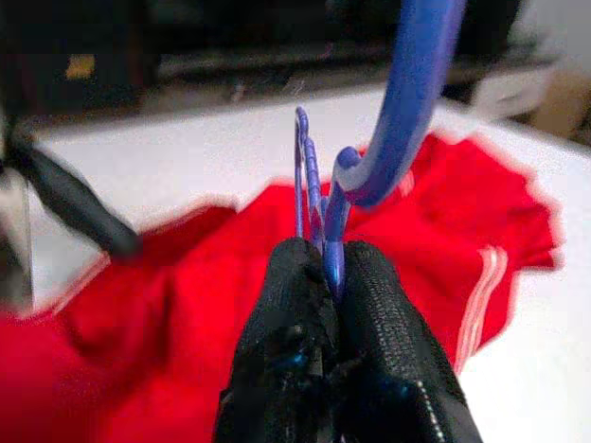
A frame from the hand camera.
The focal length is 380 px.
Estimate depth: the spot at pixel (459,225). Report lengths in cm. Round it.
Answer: 32 centimeters
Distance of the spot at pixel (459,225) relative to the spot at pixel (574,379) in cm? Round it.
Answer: 13 centimeters
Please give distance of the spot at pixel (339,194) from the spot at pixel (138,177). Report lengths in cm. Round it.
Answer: 36 centimeters
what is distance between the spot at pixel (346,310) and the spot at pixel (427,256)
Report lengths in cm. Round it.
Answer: 21 centimeters
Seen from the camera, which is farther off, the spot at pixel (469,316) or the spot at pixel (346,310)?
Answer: the spot at pixel (469,316)
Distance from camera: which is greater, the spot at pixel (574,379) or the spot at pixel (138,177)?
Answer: the spot at pixel (138,177)
